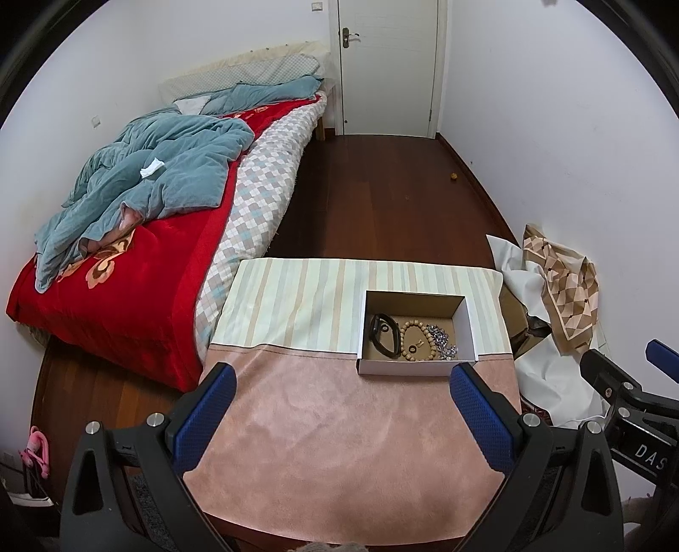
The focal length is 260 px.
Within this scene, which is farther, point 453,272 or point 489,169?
point 489,169

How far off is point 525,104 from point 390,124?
1.446m

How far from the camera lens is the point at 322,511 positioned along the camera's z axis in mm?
273

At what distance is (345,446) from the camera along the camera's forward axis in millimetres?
337

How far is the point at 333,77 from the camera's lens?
62.03 inches

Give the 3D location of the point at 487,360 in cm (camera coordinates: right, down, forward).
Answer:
(26.4, 13.1, 40.6)

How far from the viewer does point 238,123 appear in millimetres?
816

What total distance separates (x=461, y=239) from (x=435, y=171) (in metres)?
0.721

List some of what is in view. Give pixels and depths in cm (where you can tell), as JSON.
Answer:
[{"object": "black wristband", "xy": [384, 336], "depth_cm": 44.6}, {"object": "patterned cloth", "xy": [565, 289], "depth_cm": 65.3}, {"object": "wooden bead bracelet", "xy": [418, 342]}, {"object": "silver chain", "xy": [441, 340]}, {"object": "open cardboard box", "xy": [465, 316], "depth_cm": 39.9}]

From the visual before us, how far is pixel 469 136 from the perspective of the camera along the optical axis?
144.7cm

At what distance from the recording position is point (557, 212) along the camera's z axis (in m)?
0.754

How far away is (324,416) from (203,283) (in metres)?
0.346

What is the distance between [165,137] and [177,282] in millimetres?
754

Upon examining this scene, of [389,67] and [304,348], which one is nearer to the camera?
[304,348]

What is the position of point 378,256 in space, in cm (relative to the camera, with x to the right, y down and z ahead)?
(16.9, -14.4, 116.2)

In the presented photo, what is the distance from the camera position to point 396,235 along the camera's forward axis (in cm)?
124.5

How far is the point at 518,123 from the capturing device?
86.6 cm

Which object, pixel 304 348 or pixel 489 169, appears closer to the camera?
pixel 304 348
